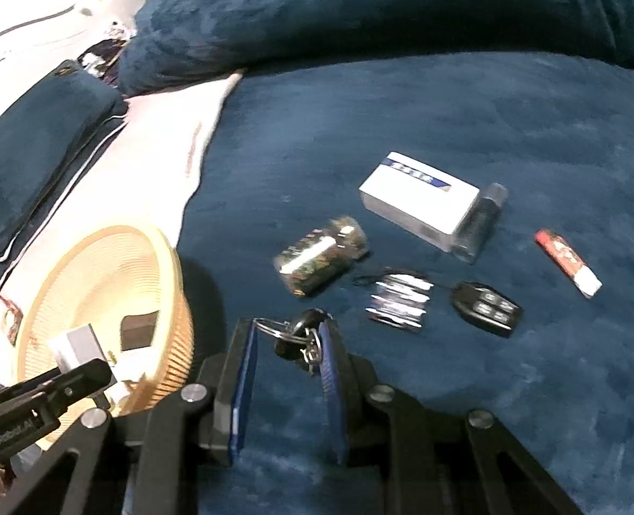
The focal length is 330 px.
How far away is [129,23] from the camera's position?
1.012m

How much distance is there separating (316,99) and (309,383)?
0.454 metres

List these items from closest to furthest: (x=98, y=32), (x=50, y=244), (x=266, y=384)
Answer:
(x=266, y=384) → (x=50, y=244) → (x=98, y=32)

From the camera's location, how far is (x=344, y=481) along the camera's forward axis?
8.66 inches

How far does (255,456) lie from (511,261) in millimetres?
294

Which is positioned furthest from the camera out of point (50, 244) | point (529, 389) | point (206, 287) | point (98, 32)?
point (98, 32)

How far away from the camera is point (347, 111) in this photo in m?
0.474

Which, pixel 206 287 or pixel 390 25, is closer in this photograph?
pixel 206 287

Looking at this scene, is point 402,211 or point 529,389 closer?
point 529,389

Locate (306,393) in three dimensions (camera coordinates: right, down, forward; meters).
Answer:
(-0.008, 0.120, 0.272)

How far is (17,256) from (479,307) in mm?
944

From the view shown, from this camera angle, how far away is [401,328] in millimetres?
276

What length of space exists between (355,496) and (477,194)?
29.0 centimetres

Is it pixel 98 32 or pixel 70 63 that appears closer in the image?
pixel 70 63

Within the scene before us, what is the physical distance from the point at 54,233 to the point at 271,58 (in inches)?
25.39

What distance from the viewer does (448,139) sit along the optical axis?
0.378 metres

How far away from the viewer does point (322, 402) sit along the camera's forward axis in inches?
10.36

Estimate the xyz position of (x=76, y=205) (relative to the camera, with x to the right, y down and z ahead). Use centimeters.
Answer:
(-57.1, -12.4, 62.6)

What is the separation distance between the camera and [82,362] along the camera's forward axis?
162 millimetres

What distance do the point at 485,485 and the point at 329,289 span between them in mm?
273

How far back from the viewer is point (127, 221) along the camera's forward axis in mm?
327

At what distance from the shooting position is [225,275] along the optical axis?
372mm

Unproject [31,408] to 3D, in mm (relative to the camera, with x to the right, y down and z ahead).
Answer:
(-126, 70, 94)
